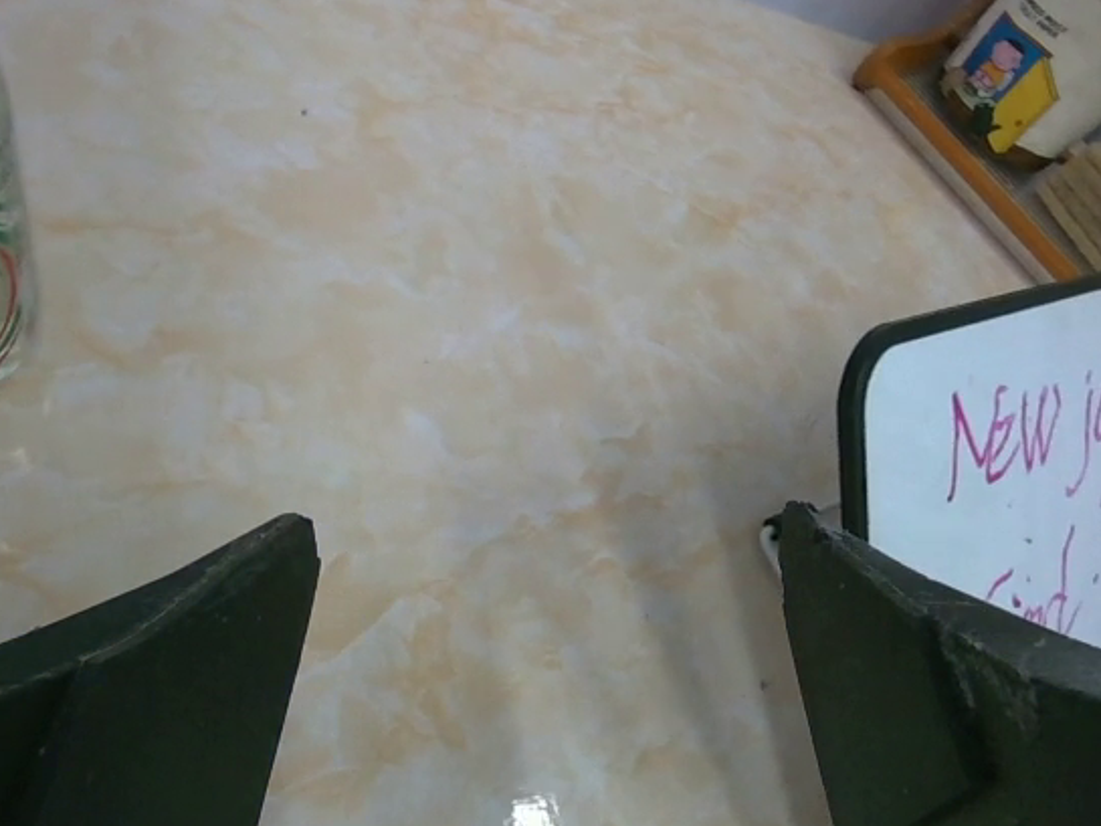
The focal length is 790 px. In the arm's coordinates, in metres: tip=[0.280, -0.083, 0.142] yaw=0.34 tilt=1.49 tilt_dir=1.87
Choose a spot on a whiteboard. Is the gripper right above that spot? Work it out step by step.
Whiteboard: at (1009, 419)
Where the gripper would land: (385, 705)
Error right in the picture ≈ 0.158 m
Error up in the picture ≈ 0.071 m
Picture right, in the arm's axes = (cos(yaw), sin(yaw)) = (cos(0.34), sin(0.34)) = (0.943, 0.333)
Picture up, in the arm's axes = (-sin(yaw), cos(yaw)) = (-0.333, 0.943)
Move = error right × picture right + error up × picture up = 0.158 × (0.943, 0.333) + 0.071 × (-0.333, 0.943) = (0.125, 0.120) m
Target = tip + move = (0.280, -0.083) + (0.125, 0.120) = (0.405, 0.037) m
Distance to move = √(0.125² + 0.120²) = 0.173 m
Lined up (within 0.02 m)? 0.173 ≥ 0.02, so no
